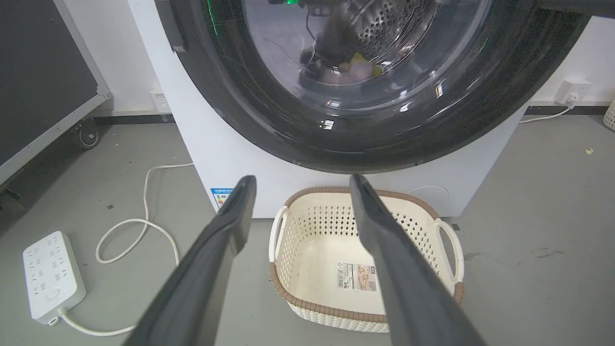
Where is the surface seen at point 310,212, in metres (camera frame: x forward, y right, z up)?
(0.525, 0.008, -0.099)

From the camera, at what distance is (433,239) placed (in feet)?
1.397

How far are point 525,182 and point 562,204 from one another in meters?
0.102

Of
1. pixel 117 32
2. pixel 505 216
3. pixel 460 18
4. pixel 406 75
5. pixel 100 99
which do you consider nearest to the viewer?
pixel 460 18

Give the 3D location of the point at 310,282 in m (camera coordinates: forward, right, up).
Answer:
(0.495, 0.007, -0.242)

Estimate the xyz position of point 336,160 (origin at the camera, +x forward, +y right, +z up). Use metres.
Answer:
(0.403, 0.050, 0.012)

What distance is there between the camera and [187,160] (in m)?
0.833

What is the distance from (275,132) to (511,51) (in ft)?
1.109

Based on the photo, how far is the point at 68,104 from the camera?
30.79 inches

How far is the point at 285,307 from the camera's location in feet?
1.529

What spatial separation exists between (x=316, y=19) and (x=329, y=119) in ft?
0.478

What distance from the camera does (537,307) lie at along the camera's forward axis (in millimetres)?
439

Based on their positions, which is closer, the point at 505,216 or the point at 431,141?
the point at 431,141

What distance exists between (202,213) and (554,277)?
0.859 metres

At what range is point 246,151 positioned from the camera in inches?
17.83

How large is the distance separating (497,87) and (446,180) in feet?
0.754

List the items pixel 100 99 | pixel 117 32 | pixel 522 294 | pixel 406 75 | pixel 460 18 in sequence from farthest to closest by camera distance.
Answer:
pixel 100 99 > pixel 117 32 > pixel 522 294 > pixel 406 75 > pixel 460 18

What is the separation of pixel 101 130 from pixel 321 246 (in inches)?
45.41

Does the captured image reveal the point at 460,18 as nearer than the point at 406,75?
Yes

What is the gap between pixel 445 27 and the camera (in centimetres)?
32.6

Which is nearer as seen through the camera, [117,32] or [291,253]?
[291,253]

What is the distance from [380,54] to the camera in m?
0.364

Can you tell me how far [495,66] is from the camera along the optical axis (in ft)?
0.982
